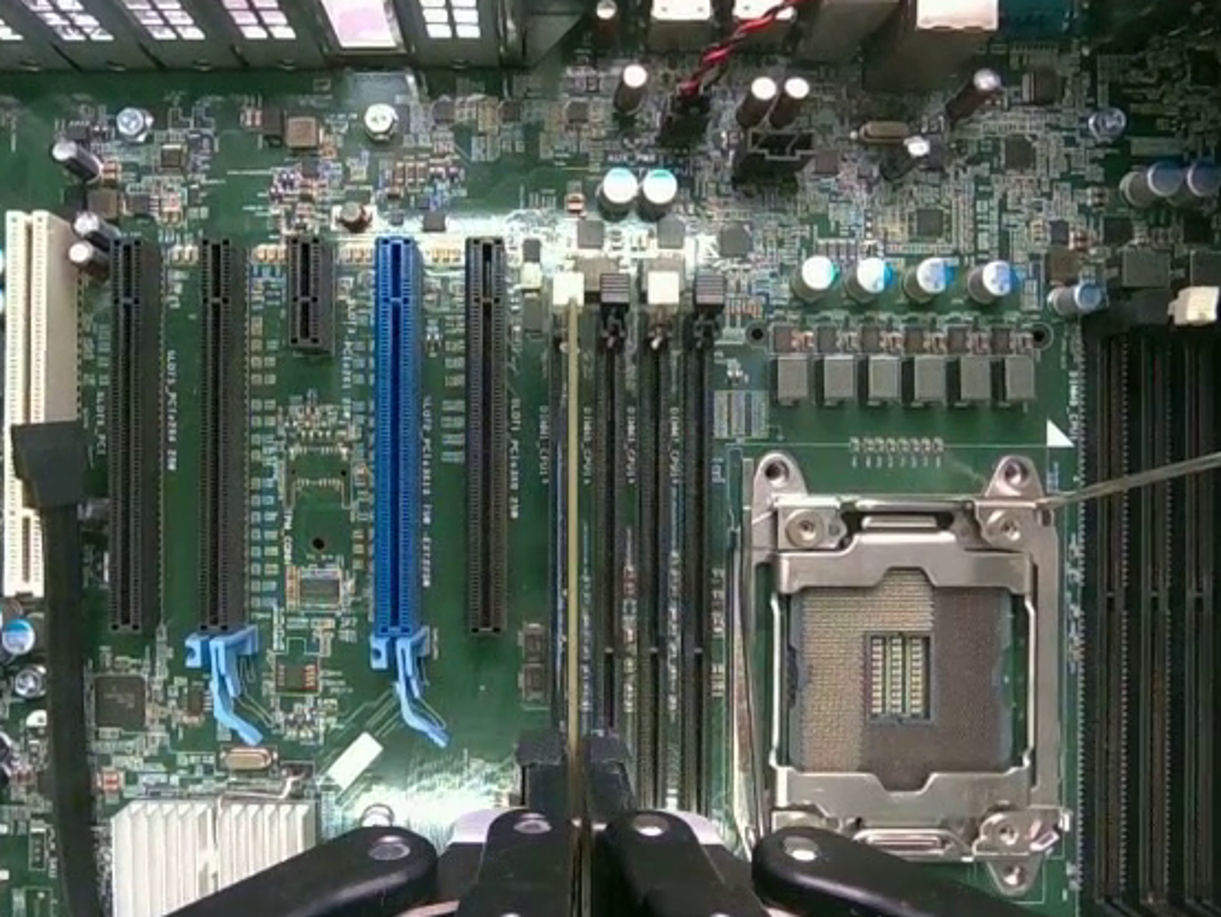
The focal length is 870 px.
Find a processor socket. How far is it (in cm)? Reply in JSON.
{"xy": [906, 611], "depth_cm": 19.9}
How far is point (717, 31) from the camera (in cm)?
19.4
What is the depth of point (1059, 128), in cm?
20.3
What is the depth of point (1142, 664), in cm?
19.8
